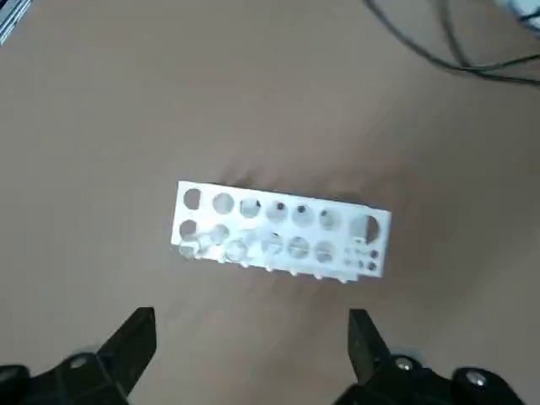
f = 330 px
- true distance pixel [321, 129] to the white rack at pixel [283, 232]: 17 centimeters
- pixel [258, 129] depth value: 44 centimeters
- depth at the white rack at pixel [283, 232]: 34 centimeters
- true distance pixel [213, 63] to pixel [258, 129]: 11 centimeters
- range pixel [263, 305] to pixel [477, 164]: 34 centimeters
